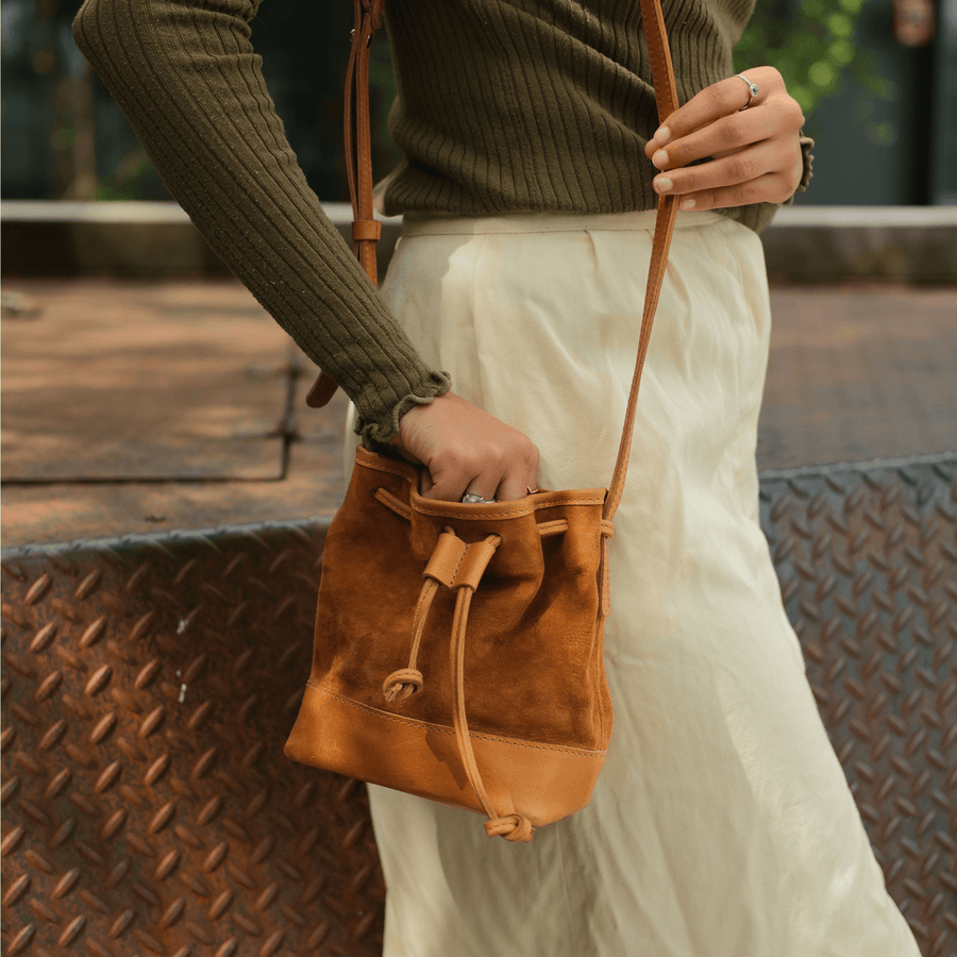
the suede body of bag at pixel 499,647_width:
18.9 cm
camera-to-drawstring cord at pixel 409,678 distance:
82.4 cm
the drawstring cord at pixel 409,678 to the suede body of bag at pixel 499,647 dist:
6.1 cm
